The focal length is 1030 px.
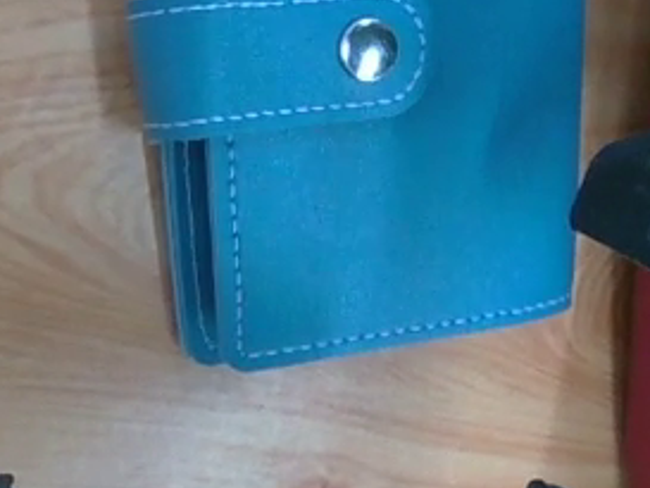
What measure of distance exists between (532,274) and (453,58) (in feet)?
0.142

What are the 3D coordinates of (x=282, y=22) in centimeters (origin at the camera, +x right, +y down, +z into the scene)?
(-0.7, -3.3, 16.0)

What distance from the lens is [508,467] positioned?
22.3 cm

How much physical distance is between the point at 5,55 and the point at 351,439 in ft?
0.318

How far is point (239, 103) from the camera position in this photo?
15.9cm

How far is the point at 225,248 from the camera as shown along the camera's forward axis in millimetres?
168

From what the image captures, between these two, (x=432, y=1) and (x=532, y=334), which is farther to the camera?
(x=532, y=334)

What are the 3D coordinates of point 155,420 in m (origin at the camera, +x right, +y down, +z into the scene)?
(-0.031, 0.032, 0.185)

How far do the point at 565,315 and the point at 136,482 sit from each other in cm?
9.7

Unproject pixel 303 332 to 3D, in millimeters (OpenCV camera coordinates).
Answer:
(-4, 15, 177)

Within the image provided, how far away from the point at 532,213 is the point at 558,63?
0.086ft

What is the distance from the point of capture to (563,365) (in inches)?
8.81

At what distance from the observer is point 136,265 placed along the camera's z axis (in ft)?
0.585

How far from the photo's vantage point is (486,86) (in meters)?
0.180

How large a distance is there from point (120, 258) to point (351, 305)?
0.133 feet

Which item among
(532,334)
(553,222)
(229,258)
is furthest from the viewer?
(532,334)

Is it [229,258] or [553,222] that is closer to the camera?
[229,258]

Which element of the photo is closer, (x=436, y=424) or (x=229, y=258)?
(x=229, y=258)

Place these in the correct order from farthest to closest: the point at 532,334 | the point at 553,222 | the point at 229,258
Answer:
the point at 532,334 > the point at 553,222 > the point at 229,258

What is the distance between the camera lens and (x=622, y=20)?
0.212 meters

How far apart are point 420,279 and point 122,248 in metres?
0.052

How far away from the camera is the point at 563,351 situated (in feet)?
0.732

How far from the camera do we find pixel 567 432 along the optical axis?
22.8 cm
